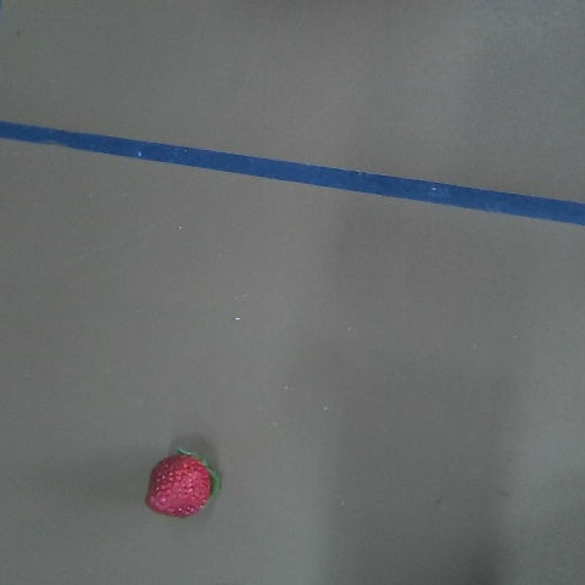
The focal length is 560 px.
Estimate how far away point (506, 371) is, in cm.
26.9
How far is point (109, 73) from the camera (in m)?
0.313
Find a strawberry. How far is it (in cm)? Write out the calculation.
Position in the image: (184, 482)
Edge pixels: (157, 464), (201, 507)
Span in the image = sqrt((201 - 157)^2 + (507 - 464)^2) = 62 px
True span: about 3.2 cm
Depth = focal length * true span / span in the image = 560 * 3.2 / 62 = 28.9 cm
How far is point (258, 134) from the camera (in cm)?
29.4
